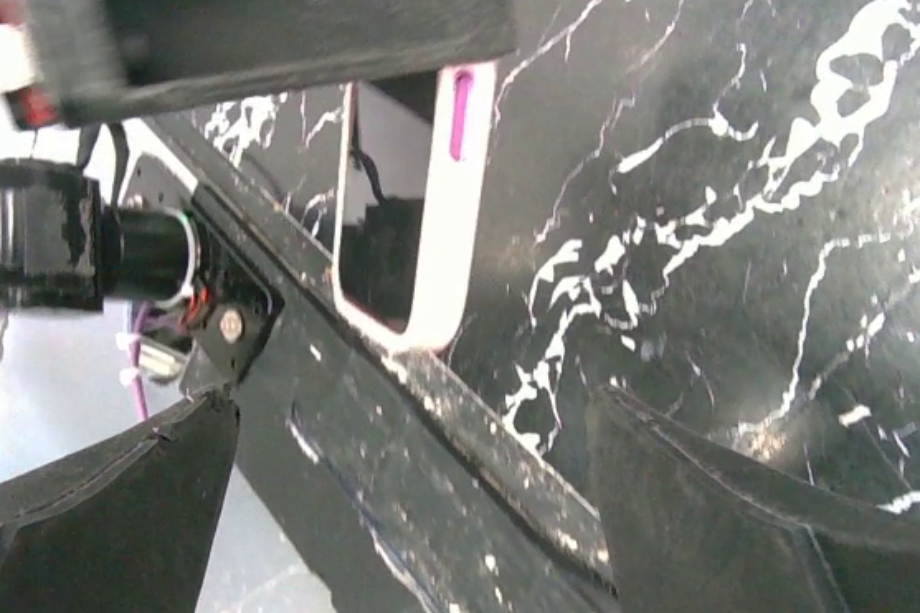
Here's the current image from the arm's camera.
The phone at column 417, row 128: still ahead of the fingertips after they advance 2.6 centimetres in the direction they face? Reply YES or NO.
YES
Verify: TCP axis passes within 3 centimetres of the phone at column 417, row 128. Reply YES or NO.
NO
